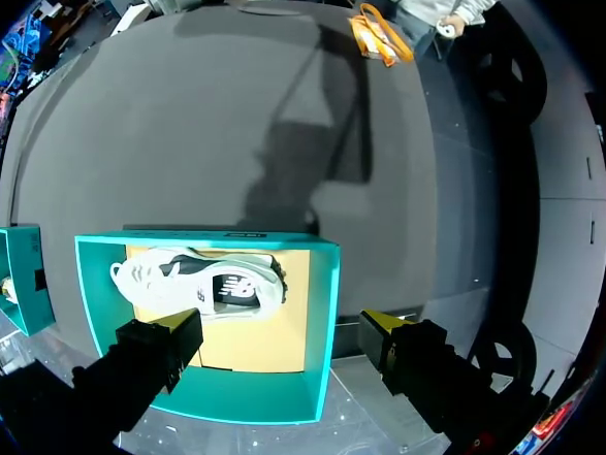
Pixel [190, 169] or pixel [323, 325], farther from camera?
Pixel [190, 169]

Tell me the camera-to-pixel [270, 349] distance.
Around 36.9 cm

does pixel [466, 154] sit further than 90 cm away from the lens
No

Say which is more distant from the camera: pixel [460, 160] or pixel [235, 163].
Pixel [460, 160]

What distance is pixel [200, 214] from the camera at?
Around 34.6 cm

